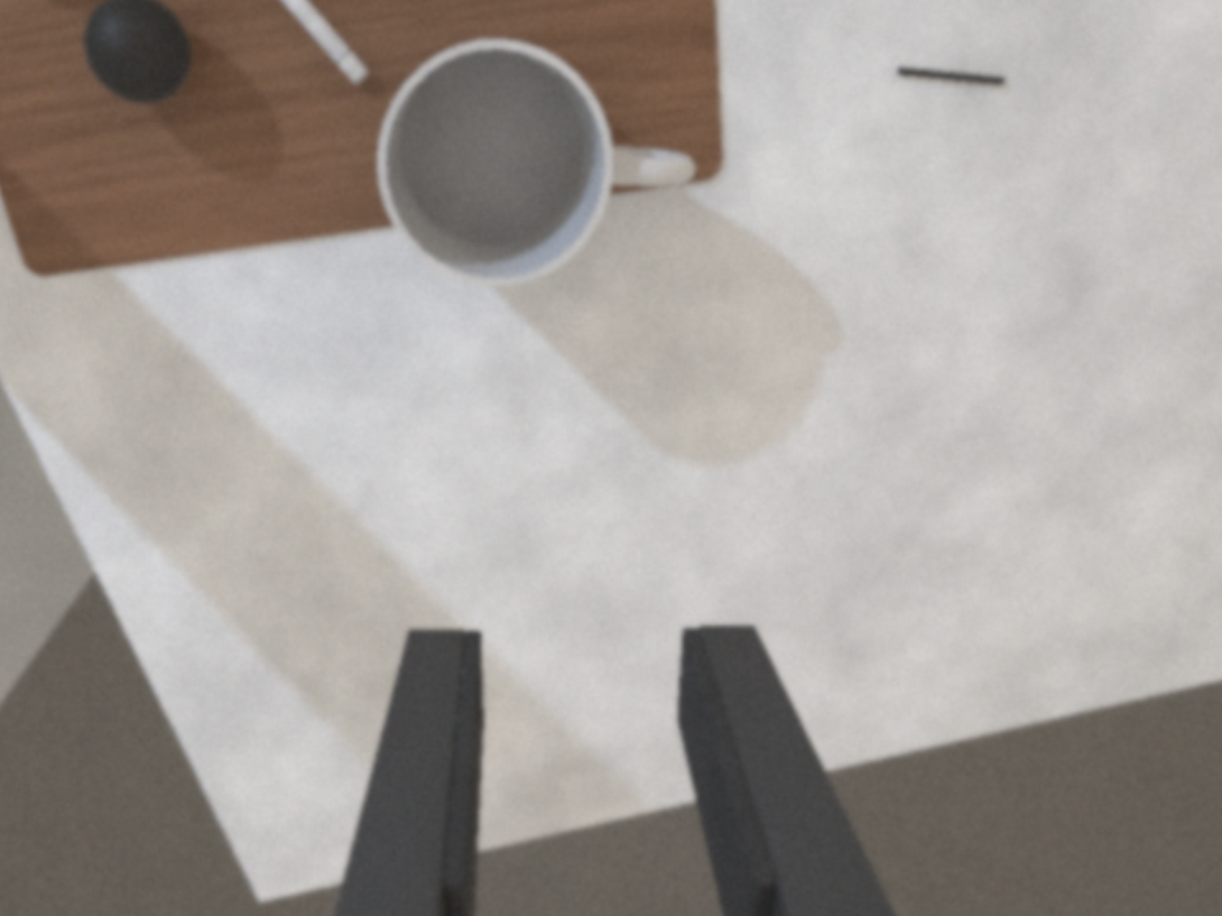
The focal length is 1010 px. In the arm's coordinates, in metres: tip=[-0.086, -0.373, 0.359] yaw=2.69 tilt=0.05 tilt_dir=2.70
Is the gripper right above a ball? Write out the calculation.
Ball: pixel (136, 47)
Going straight down, the gripper lands at: (498, 219)
Error right in the image ≈ -0.136 m
Error up in the image ≈ 0.071 m
Image right, in the arm's axes = (cos(yaw), sin(yaw)) = (cos(2.69), sin(2.69)) = (-0.900, 0.436)
Image up, in the arm's axes = (-sin(yaw), cos(yaw)) = (-0.436, -0.900)
Move = error right × image right + error up × image up = -0.136 × (-0.900, 0.436) + 0.071 × (-0.436, -0.900) = (0.091, -0.123) m
New position = tip + move = (-0.086, -0.373) + (0.091, -0.123) = (0.005, -0.496) m
Length of the move = √(0.091² + (-0.123)²) = 0.153 m
Lined up (within 0.02 m)? 0.153 ≥ 0.02, so no
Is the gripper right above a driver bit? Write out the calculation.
Driver bit: pixel (950, 75)
Going straight down, the gripper lands at: (498, 219)
Error right in the image ≈ 0.193 m
Error up in the image ≈ 0.055 m
Image right, in the arm's axes = (cos(yaw), sin(yaw)) = (cos(2.69), sin(2.69)) = (-0.900, 0.436)
Image up, in the arm's axes = (-sin(yaw), cos(yaw)) = (-0.436, -0.900)
Move = error right × image right + error up × image up = 0.193 × (-0.900, 0.436) + 0.055 × (-0.436, -0.900) = (-0.198, 0.035) m
New position = tip + move = (-0.086, -0.373) + (-0.198, 0.035) = (-0.284, -0.338) m
Length of the move = √((-0.198)² + 0.035²) = 0.201 m
Lined up (within 0.02 m)? 0.201 ≥ 0.02, so no
